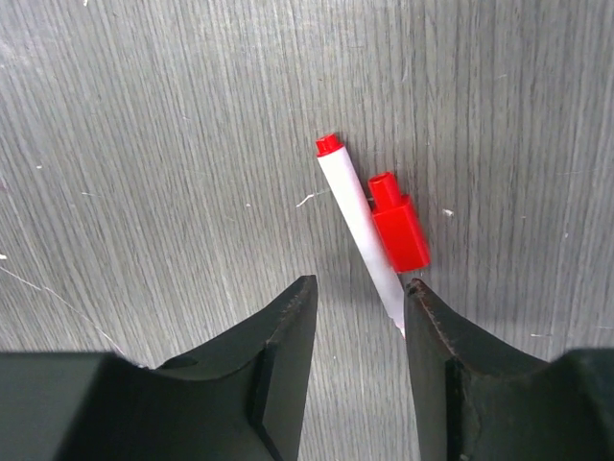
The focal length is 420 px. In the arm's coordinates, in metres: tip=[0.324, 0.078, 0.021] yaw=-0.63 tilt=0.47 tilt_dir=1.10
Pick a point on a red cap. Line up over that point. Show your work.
Red cap: at (396, 226)
Going straight down, the gripper lands at: (359, 270)
Error right in the image ≈ 0.014 m
Error up in the image ≈ 0.024 m
Image right, in the arm's axes = (cos(yaw), sin(yaw)) = (cos(-0.63), sin(-0.63)) = (0.808, -0.589)
Image up, in the arm's axes = (-sin(yaw), cos(yaw)) = (0.589, 0.808)
Move = error right × image right + error up × image up = 0.014 × (0.808, -0.589) + 0.024 × (0.589, 0.808) = (0.025, 0.011) m
Target = tip + move = (0.324, 0.078) + (0.025, 0.011) = (0.349, 0.089) m
Distance to move = √(0.025² + 0.011²) = 0.027 m
Already lined up (within 0.02 m)? 0.027 ≥ 0.02, so no
